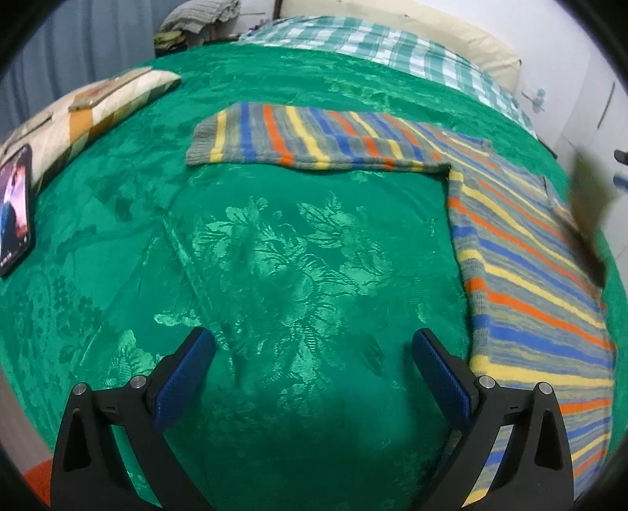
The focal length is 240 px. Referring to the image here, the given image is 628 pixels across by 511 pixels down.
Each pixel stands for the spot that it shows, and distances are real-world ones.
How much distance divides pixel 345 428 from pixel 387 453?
2.7 cm

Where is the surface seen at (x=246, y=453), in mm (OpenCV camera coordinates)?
(-29, 87, 82)

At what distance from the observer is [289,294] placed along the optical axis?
0.128m

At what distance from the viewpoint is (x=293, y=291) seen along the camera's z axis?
130 millimetres

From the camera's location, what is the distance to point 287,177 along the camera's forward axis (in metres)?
0.180

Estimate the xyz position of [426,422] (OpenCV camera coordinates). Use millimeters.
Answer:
(61, 85, 97)

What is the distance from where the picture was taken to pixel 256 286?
0.128 metres

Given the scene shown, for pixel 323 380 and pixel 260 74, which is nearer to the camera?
pixel 323 380

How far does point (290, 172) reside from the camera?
0.603ft

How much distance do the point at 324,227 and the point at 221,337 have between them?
92 millimetres

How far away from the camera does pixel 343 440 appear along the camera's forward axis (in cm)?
9.1

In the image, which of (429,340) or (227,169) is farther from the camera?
(227,169)

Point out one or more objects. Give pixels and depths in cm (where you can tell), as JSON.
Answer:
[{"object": "checked blanket", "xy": [373, 51]}, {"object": "green bedspread", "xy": [274, 243], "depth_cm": 14.5}, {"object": "patterned pillow", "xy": [98, 106]}, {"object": "striped sweater", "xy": [522, 251]}, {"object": "phone", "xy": [16, 212]}]

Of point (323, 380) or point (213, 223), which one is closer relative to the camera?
point (323, 380)

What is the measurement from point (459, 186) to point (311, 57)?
0.653 meters

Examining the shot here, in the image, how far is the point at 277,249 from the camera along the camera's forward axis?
143mm

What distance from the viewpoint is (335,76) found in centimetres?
39.4

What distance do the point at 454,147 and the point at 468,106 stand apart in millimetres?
483
